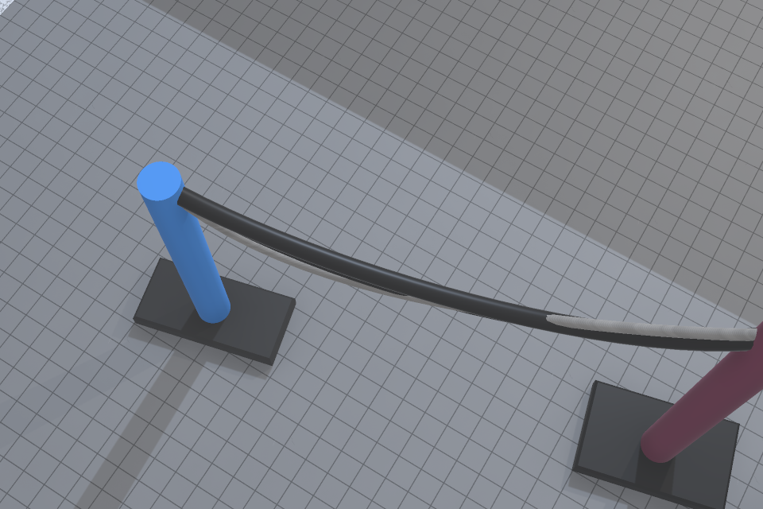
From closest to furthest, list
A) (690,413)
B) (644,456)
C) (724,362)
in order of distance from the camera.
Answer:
(724,362) → (690,413) → (644,456)

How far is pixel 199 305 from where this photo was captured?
0.748 metres

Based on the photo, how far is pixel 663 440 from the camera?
69.6 centimetres

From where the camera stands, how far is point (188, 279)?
700 mm

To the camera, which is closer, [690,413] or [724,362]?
[724,362]

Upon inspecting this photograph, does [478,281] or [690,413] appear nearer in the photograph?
[690,413]

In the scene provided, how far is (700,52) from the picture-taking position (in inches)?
35.61

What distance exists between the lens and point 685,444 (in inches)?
26.99

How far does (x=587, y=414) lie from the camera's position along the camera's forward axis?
75.7 cm

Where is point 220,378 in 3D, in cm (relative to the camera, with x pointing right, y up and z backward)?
(-12.7, -9.7, -78.1)

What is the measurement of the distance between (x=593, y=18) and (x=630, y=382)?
34.8cm

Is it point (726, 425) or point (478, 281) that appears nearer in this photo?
point (726, 425)

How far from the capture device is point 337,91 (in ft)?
2.908

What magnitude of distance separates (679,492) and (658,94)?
356 mm

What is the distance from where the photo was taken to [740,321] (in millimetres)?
801

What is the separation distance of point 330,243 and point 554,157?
21.0 cm

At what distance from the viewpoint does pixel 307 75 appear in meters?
0.893

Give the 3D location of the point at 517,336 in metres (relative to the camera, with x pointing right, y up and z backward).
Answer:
(0.110, -0.065, -0.796)

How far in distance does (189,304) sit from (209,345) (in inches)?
1.44

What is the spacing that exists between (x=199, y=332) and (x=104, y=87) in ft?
0.847

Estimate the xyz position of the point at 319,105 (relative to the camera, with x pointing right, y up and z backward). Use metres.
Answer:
(-0.055, 0.133, -0.881)

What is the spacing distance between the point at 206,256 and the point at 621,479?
0.346 meters

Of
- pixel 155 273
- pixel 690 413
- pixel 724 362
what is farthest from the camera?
pixel 155 273
